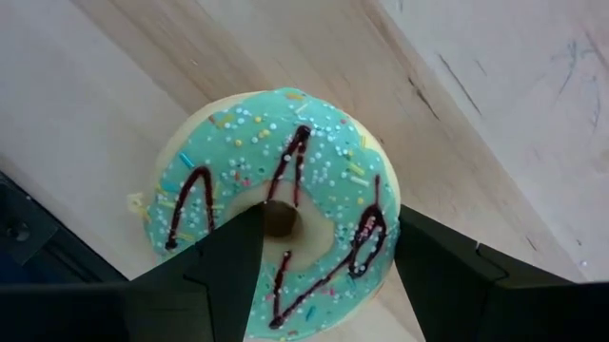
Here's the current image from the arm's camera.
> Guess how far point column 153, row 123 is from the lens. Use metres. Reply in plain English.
Point column 153, row 123 sits 0.109 metres from the camera.
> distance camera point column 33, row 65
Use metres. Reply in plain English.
Seen from the camera, point column 33, row 65 lies at a depth of 0.104 metres.
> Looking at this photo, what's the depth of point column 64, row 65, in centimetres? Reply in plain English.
Point column 64, row 65 appears at a camera distance of 10.4 centimetres.
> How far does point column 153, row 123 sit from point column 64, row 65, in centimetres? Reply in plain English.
The 3D distance between point column 64, row 65 and point column 153, row 123 comes to 3.4 centimetres.
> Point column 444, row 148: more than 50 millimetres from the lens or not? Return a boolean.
True
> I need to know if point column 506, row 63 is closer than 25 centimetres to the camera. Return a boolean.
True
